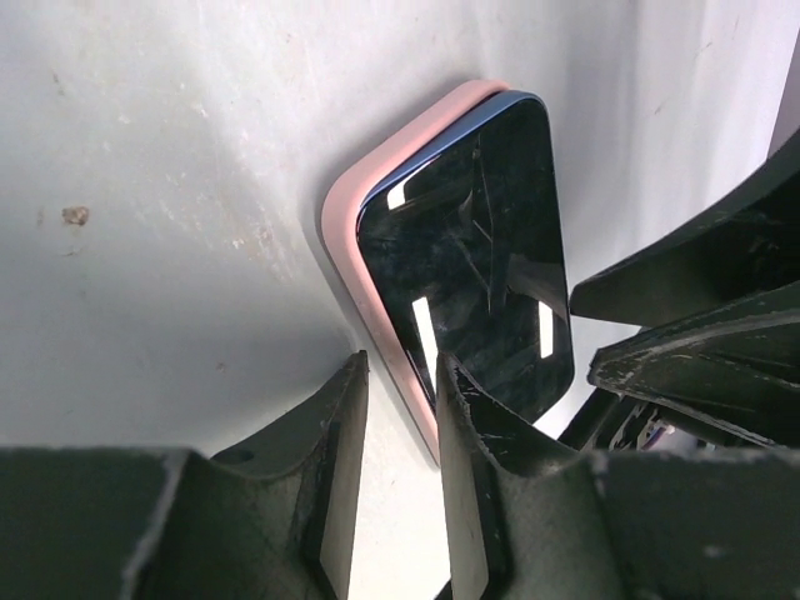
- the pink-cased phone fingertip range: 0.054 meters
